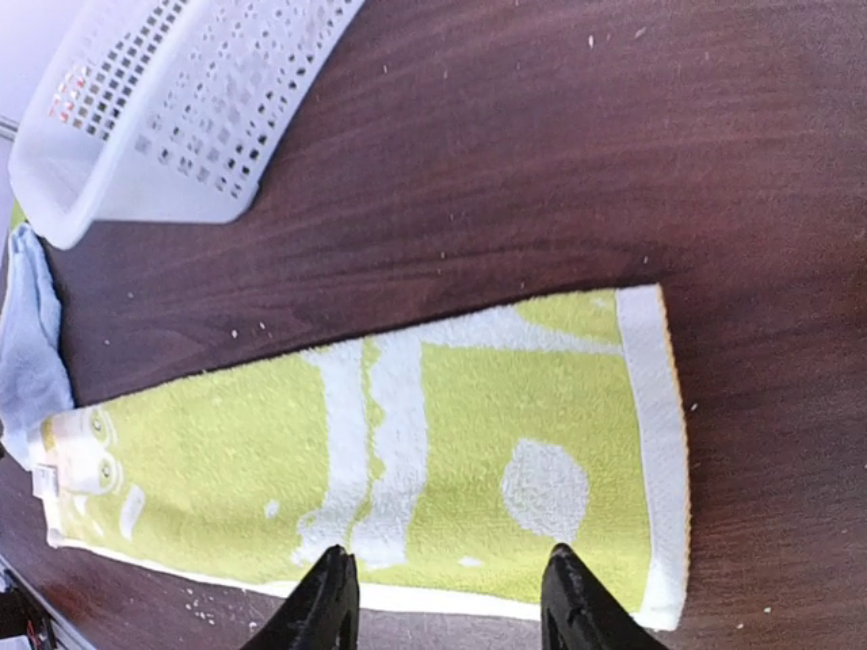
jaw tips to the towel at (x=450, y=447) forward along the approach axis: 6.9 cm
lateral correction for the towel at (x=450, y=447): 0.2 cm to the right
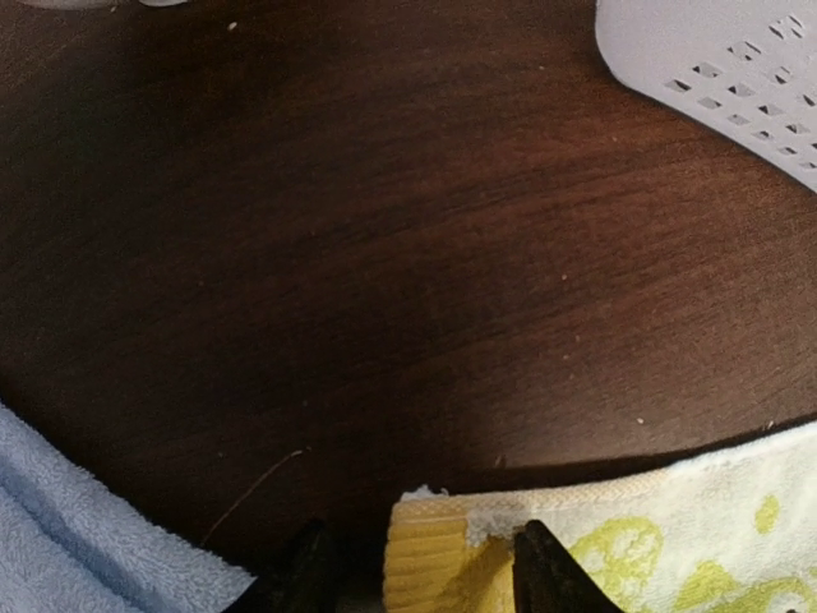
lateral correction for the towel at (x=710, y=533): 8.9 cm to the right
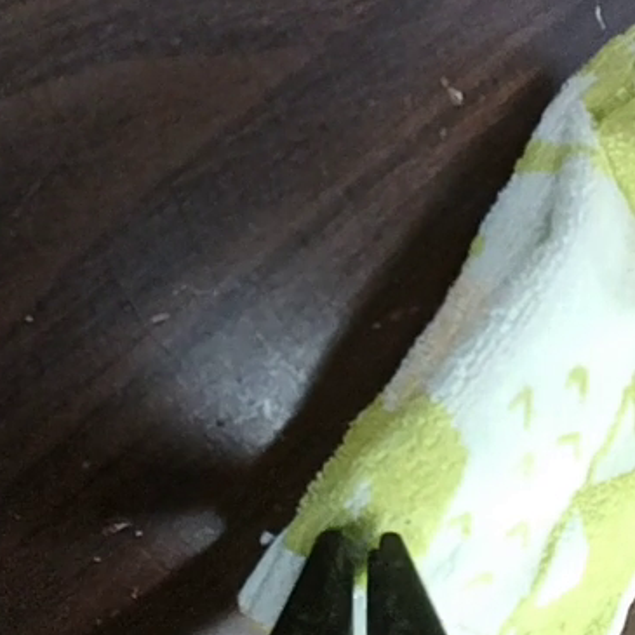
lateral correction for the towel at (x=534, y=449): 3.5 cm to the right
